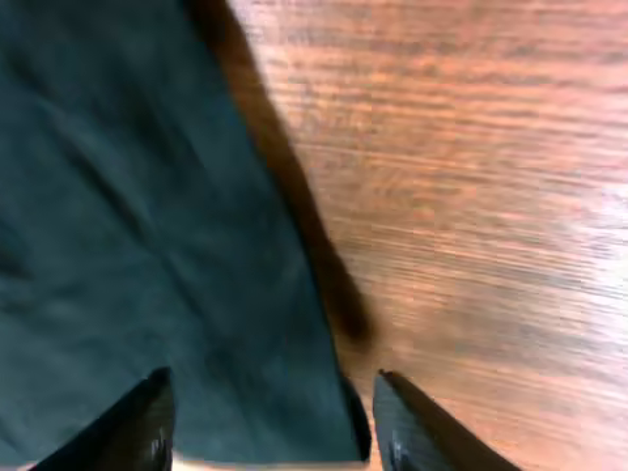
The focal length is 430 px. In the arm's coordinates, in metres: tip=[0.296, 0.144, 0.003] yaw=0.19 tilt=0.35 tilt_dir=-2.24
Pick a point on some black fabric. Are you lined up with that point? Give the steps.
Black fabric: pixel (88, 261)
Where the gripper would land: (292, 359)
Gap right in the image ≈ -0.052 m
Gap up in the image ≈ 0.017 m
Image right, in the arm's axes = (cos(yaw), sin(yaw)) = (cos(0.19), sin(0.19)) = (0.982, 0.189)
Image up, in the arm's axes = (-sin(yaw), cos(yaw)) = (-0.189, 0.982)
Move = gap right × image right + gap up × image up = -0.052 × (0.982, 0.189) + 0.017 × (-0.189, 0.982) = (-0.054, 0.007) m
New position = tip + move = (0.296, 0.144) + (-0.054, 0.007) = (0.242, 0.151) m
Length of the move = √((-0.054)² + 0.007²) = 0.054 m
Lined up (within 0.02 m)? 0.054 ≥ 0.02, so no
